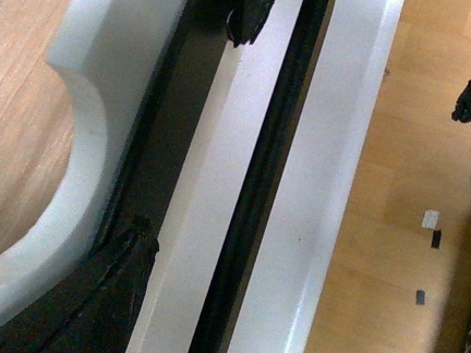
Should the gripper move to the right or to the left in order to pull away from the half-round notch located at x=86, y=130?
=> right
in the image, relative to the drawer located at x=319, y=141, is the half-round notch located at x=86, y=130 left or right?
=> left
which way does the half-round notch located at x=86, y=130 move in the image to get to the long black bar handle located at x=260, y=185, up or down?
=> down
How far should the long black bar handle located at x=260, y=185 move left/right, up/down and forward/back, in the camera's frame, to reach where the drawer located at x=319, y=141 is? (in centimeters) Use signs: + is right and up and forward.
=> (2.9, 0.9, 17.1)
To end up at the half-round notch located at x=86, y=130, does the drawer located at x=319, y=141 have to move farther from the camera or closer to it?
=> closer
